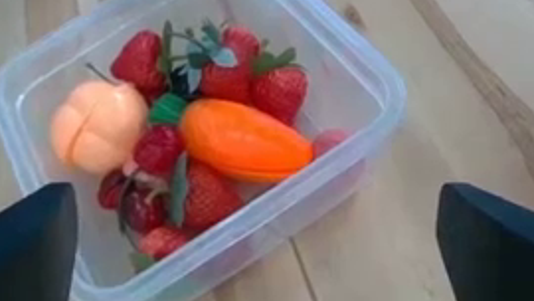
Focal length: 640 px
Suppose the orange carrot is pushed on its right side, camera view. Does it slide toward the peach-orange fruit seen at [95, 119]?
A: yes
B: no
A
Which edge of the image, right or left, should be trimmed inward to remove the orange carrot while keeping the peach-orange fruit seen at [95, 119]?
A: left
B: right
B
